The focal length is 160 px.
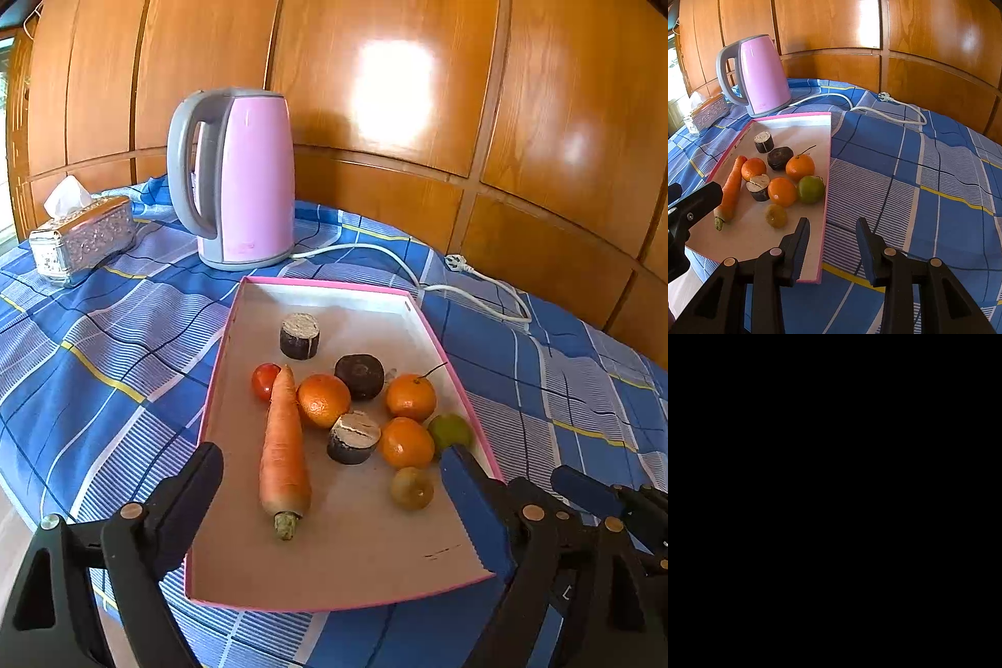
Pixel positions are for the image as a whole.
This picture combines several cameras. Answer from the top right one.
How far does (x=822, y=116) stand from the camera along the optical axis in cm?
31.0

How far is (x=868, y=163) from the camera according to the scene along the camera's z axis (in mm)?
247

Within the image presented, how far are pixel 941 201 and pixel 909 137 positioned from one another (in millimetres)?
146

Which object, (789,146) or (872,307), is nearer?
(872,307)

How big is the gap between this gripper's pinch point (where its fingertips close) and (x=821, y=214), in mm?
54

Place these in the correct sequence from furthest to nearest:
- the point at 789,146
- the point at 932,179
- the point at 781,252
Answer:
the point at 789,146 → the point at 932,179 → the point at 781,252

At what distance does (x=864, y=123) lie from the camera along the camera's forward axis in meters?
0.313

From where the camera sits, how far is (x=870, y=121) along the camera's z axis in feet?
1.034

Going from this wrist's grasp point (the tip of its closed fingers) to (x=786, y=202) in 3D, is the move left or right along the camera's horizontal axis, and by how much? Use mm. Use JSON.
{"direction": "left", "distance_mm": 55}

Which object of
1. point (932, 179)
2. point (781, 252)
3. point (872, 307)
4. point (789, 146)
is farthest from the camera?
point (789, 146)

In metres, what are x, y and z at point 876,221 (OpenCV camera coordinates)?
(0.049, 0.064, 0.174)

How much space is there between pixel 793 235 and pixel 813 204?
0.316 ft

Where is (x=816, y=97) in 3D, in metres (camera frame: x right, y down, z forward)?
(-0.054, -0.210, 0.440)

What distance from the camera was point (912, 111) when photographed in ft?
1.225

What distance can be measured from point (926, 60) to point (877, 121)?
10.69 inches

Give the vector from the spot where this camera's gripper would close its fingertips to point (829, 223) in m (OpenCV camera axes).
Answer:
(-0.005, 0.018, 0.047)

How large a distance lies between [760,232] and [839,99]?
0.404 meters

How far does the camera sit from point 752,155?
266 mm

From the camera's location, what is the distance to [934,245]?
0.469 feet

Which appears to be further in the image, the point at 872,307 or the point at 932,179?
the point at 932,179

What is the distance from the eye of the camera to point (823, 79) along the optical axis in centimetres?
48.0

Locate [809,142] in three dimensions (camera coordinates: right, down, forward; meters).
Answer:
(-0.046, -0.044, 0.283)

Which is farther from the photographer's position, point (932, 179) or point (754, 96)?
point (754, 96)

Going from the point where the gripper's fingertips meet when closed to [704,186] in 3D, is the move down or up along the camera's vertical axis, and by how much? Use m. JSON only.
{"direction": "up", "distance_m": 0.035}

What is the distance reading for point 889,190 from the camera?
20.6 centimetres

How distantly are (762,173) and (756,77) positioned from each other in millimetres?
290

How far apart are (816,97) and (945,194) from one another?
1.361 feet
